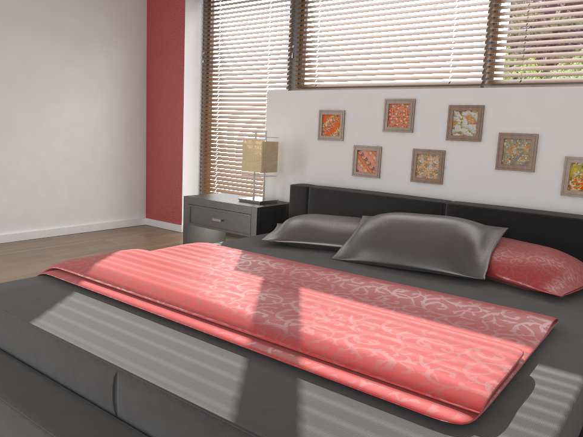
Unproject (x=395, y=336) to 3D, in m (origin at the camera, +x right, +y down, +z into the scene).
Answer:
(0.29, 0.33, 1.48)

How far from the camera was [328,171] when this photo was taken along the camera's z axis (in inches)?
142

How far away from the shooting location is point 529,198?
2.86 meters

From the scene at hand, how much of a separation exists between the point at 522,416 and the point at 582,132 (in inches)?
77.6

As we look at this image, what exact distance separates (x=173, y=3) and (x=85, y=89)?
1.03 meters

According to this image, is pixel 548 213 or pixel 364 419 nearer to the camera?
pixel 364 419

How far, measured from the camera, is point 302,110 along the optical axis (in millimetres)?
3677

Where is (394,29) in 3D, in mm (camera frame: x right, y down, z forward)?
(676, -1244, 3515)

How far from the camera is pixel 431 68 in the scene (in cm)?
345

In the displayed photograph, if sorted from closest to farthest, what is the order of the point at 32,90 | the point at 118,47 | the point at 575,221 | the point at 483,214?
1. the point at 575,221
2. the point at 483,214
3. the point at 32,90
4. the point at 118,47

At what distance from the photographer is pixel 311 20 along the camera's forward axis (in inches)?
156

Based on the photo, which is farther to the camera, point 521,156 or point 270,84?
point 270,84

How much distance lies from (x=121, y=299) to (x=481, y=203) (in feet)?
6.83

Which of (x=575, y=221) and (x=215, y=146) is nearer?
(x=575, y=221)

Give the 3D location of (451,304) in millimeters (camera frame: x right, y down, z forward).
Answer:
(549, 294, 1835)

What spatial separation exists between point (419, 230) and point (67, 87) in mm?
3133

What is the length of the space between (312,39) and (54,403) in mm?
3267

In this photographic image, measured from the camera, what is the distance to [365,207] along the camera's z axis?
324cm

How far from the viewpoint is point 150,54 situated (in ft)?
15.5

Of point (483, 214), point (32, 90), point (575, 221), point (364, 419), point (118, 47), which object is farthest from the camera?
point (118, 47)

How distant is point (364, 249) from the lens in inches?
99.0

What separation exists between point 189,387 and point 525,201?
227 centimetres

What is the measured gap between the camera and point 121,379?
51.1 inches
